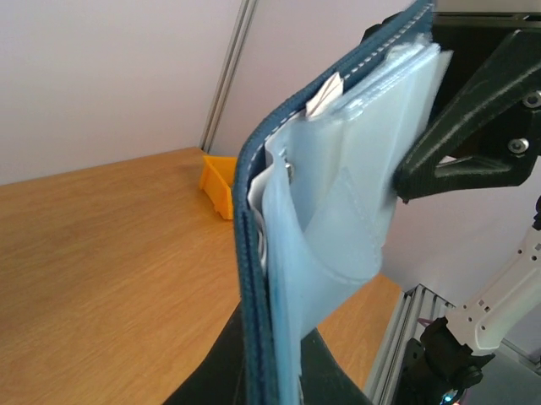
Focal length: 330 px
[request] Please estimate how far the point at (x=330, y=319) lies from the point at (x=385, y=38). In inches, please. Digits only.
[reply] 23.9
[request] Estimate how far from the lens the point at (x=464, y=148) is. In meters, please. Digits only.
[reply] 0.162
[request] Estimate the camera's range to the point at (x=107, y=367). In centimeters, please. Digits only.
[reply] 41.4
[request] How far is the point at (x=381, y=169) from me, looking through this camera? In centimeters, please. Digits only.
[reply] 10.8
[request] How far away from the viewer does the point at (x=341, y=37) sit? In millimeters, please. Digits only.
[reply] 765
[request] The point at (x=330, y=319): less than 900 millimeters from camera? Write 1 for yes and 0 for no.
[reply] 1
